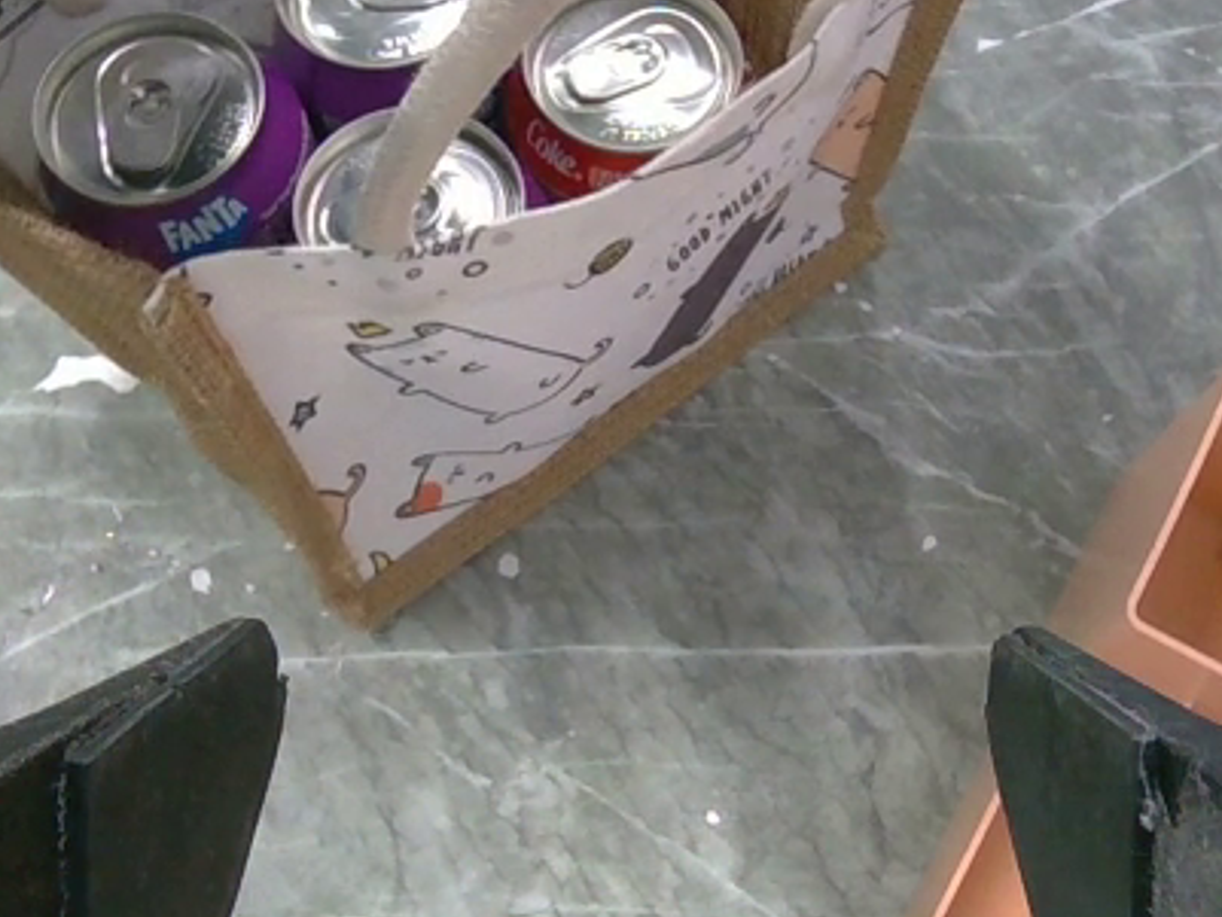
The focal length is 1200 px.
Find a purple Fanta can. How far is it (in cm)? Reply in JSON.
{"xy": [172, 138], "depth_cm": 27.9}
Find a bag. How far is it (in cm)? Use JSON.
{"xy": [400, 397], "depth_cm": 27.3}
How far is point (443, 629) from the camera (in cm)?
36.5
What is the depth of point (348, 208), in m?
0.278
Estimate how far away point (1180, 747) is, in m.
0.102
